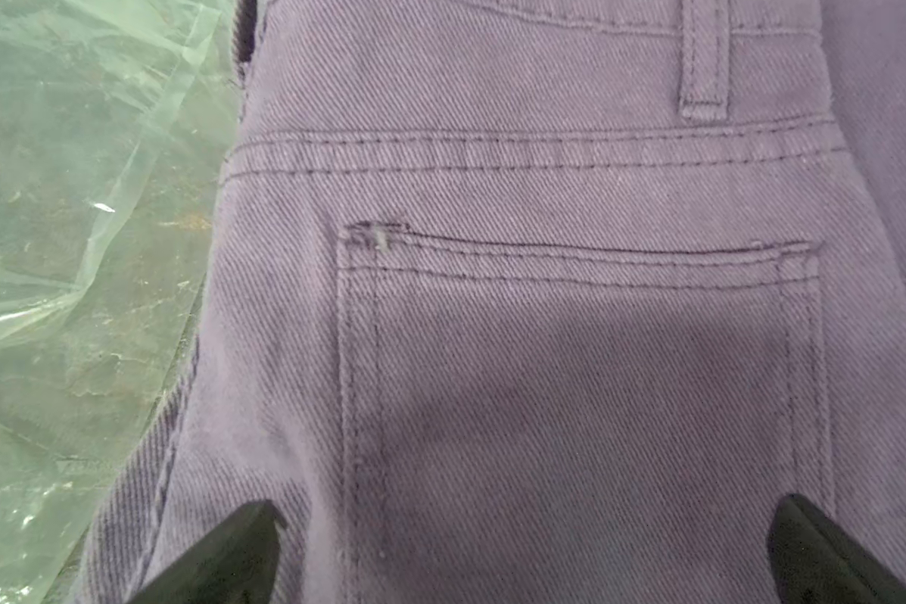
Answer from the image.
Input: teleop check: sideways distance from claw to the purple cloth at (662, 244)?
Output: 1.5 in to the right, approximately.
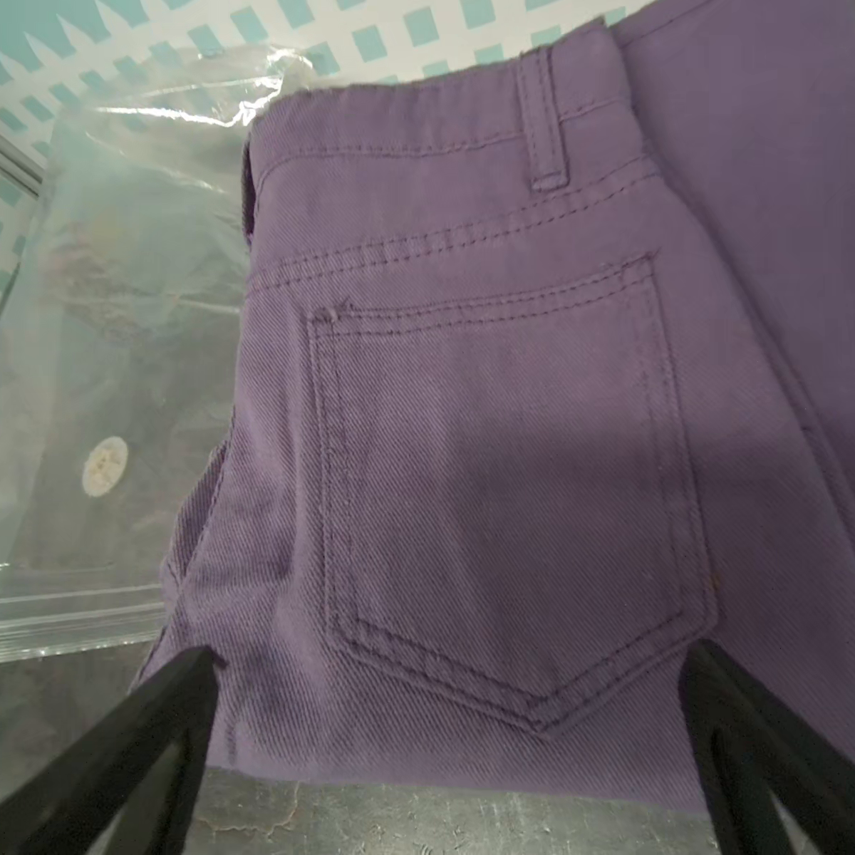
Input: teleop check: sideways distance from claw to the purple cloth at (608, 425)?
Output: 2.1 in to the right, approximately.
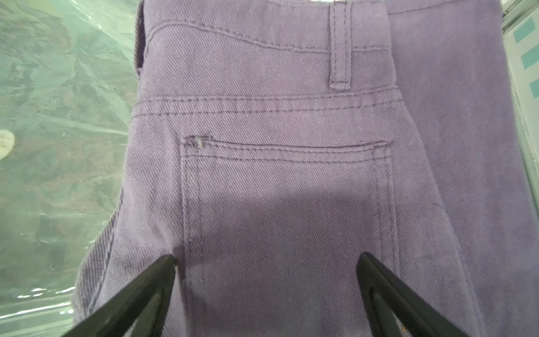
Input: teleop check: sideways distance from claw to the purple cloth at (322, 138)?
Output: 1.4 in to the right, approximately.
